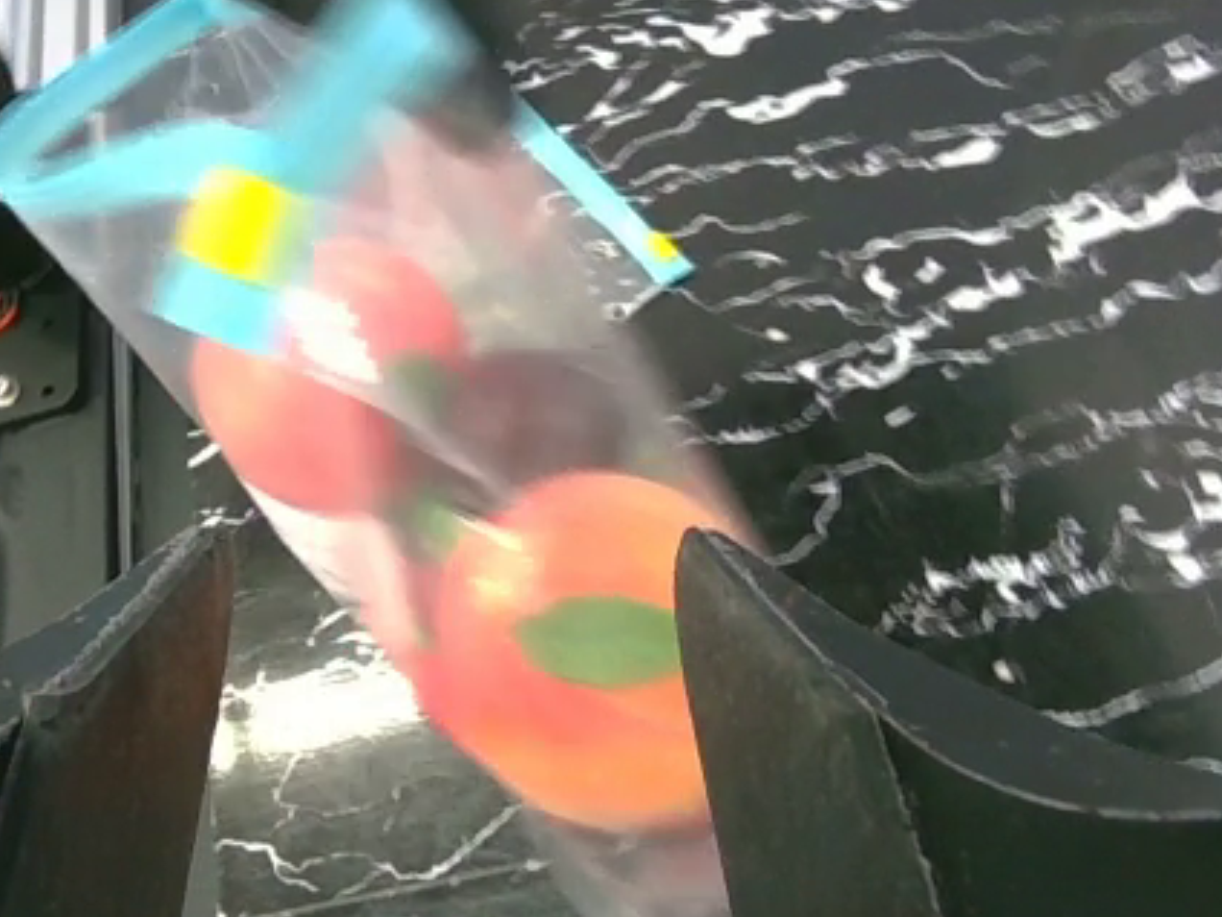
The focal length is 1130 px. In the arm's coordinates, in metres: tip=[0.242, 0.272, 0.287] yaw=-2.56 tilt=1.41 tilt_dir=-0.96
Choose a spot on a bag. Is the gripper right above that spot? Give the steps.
Bag: pixel (399, 428)
Where the gripper would land: (551, 744)
Offset right in the picture ≈ -0.010 m
Offset up in the picture ≈ 0.027 m
Picture right, in the arm's axes = (cos(yaw), sin(yaw)) = (cos(-2.56), sin(-2.56)) = (-0.836, -0.549)
Picture up, in the arm's axes = (-sin(yaw), cos(yaw)) = (0.549, -0.836)
Move = offset right × picture right + offset up × picture up = -0.010 × (-0.836, -0.549) + 0.027 × (0.549, -0.836) = (0.023, -0.017) m
New position = tip + move = (0.242, 0.272) + (0.023, -0.017) = (0.265, 0.255) m
Length of the move = √(0.023² + (-0.017)²) = 0.029 m
Lined up (within 0.02 m)? 0.029 ≥ 0.02, so no
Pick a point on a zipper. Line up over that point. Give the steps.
Zipper: pixel (315, 93)
Where the gripper would land: (551, 744)
Offset right in the picture ≈ -0.013 m
Offset up in the picture ≈ 0.059 m
Picture right, in the arm's axes = (cos(yaw), sin(yaw)) = (cos(-2.56), sin(-2.56)) = (-0.836, -0.549)
Picture up, in the arm's axes = (-sin(yaw), cos(yaw)) = (0.549, -0.836)
Move = offset right × picture right + offset up × picture up = -0.013 × (-0.836, -0.549) + 0.059 × (0.549, -0.836) = (0.043, -0.042) m
New position = tip + move = (0.242, 0.272) + (0.043, -0.042) = (0.285, 0.230) m
Length of the move = √(0.043² + (-0.042)²) = 0.060 m
Already lined up (within 0.02 m)? 0.060 ≥ 0.02, so no
